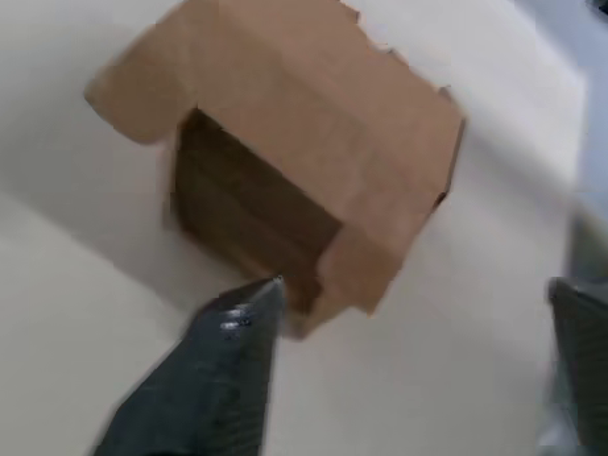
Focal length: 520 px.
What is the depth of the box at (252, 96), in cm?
15.5
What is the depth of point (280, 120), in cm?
15.6
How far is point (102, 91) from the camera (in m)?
0.148
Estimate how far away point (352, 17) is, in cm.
20.7
